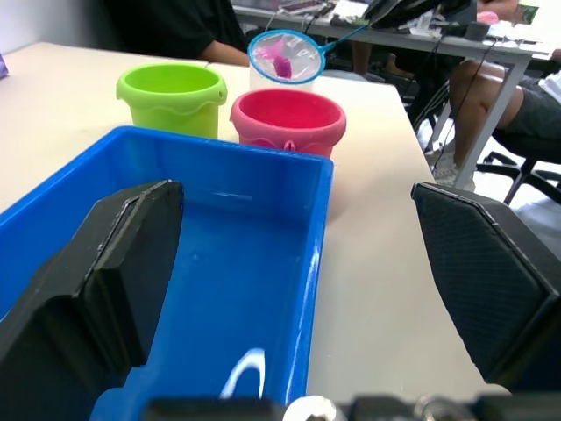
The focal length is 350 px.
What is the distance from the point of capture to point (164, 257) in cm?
7.9

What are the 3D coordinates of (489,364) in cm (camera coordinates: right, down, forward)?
(4.2, 3.1, 6.8)

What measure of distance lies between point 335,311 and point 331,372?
47mm

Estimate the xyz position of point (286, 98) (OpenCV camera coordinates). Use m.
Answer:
(0.006, -0.116, 0.361)

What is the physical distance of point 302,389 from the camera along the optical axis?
140mm

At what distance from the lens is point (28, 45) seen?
71.2cm

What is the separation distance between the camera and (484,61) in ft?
3.923

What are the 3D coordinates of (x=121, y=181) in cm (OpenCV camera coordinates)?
(-14.1, -2.5, 30.5)

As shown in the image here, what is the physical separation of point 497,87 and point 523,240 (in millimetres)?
1351

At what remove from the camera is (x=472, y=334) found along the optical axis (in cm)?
7.3

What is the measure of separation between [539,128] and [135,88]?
4.518 feet

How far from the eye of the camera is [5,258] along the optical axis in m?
0.208

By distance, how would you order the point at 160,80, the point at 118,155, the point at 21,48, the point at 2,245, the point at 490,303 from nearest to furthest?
the point at 490,303, the point at 2,245, the point at 118,155, the point at 160,80, the point at 21,48

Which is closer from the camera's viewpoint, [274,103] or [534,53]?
[274,103]

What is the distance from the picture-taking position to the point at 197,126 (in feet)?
1.164

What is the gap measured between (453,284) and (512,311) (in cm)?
1.8

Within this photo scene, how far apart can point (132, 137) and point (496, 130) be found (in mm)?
1353

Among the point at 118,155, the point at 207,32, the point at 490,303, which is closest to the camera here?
the point at 490,303

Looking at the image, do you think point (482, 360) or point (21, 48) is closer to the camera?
point (482, 360)

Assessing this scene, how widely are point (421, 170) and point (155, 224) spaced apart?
41.9 cm

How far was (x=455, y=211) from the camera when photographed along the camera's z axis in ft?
0.258

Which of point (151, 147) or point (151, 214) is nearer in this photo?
point (151, 214)

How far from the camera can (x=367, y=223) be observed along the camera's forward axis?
0.340 metres
